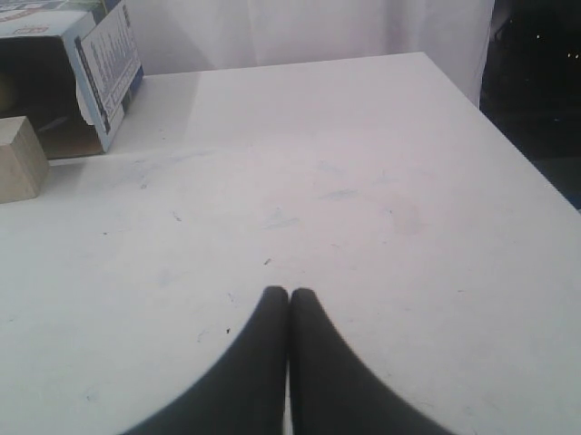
Q: Locate a cube and estimate the distance from the camera (inches).
A: x=17, y=160, 14.1 inches
